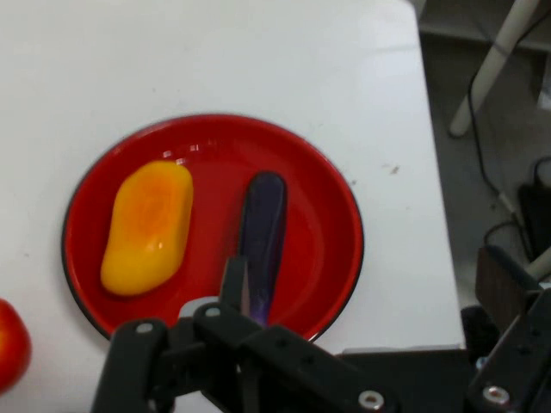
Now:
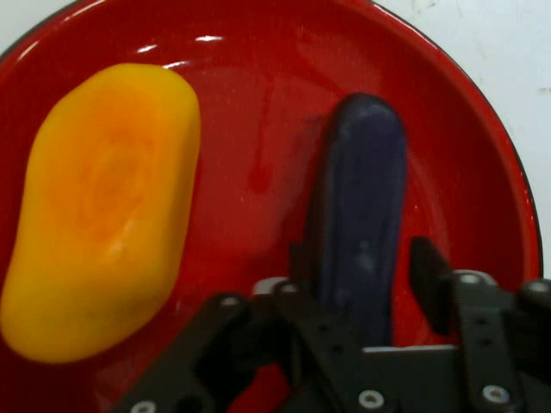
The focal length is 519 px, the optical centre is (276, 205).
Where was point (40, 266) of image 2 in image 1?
[121, 247]
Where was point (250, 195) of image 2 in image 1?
[219, 225]
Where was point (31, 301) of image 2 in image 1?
[118, 262]
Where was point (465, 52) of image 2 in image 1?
[337, 149]
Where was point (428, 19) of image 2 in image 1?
[317, 132]
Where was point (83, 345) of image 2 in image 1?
[140, 283]
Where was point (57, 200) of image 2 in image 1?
[128, 220]
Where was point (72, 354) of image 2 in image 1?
[135, 287]
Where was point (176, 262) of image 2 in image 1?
[181, 251]
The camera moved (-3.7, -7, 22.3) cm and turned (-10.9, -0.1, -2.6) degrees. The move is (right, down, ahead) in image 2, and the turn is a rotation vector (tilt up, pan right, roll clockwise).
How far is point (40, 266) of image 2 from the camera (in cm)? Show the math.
Same point in image 1: (121, 247)
Lens distortion: small
Without the rotation = (121, 247) rotated by (10.9, 0.1, 2.6) degrees = (122, 141)
Disparity in y = 141 - 266 = -125 px
Pixels from centre = 141 - 205 = -64 px
Depth = (focal length · move down - pixels from centre · move ahead) / disparity = (519 · (-7) - (-64) · 22.3) / (-125) = (-3633 - (-1427.2)) / (-125) = -2205.8 / (-125) = 17.6 cm
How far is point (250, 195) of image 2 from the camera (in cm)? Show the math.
Same point in image 1: (219, 225)
Lens distortion: small
Without the rotation = (219, 225) rotated by (10.9, 0.1, 2.6) degrees = (221, 123)
Disparity in y = 123 - 195 = -72 px
Pixels from centre = 123 - 205 = -82 px
Depth = (focal length · move down - pixels from centre · move ahead) / disparity = (519 · (-7) - (-82) · 22.3) / (-72) = (-3633 - (-1828.6)) / (-72) = -1804.4 / (-72) = 25.1 cm
